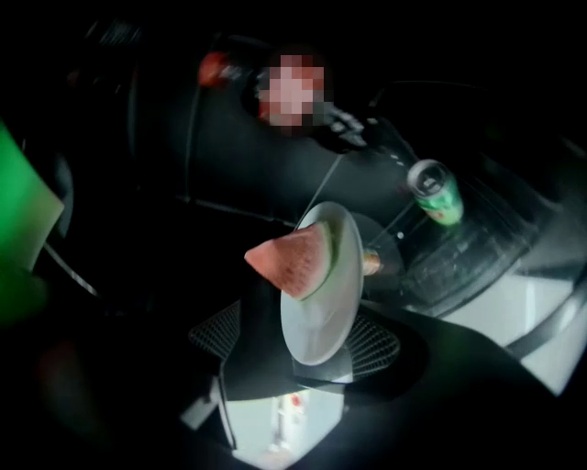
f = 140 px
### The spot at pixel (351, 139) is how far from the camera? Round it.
I'd estimate 11 cm.

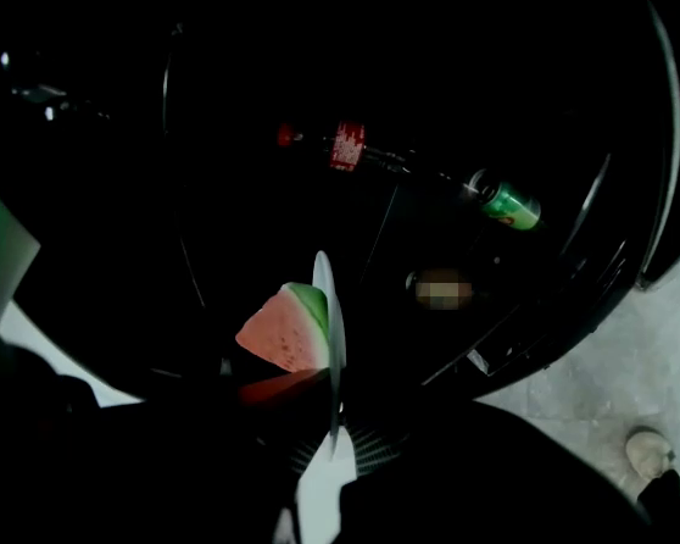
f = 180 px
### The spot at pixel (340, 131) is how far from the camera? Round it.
I'd estimate 16 cm.

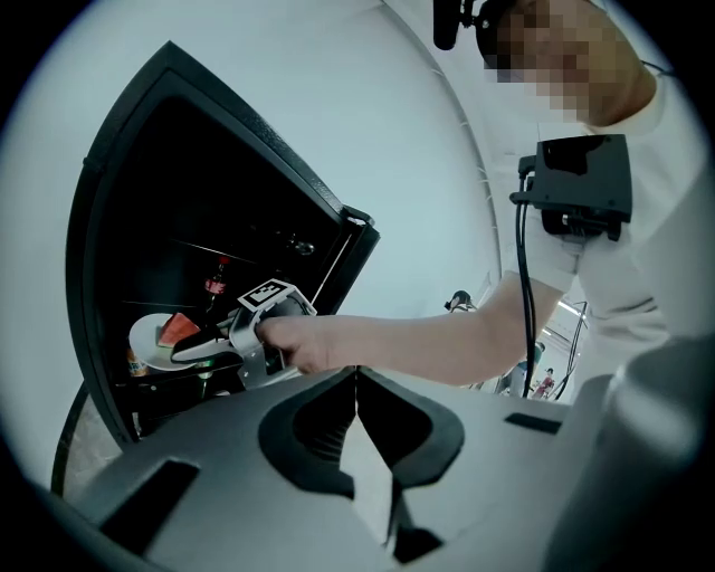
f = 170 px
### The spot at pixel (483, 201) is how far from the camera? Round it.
I'd estimate 168 cm.

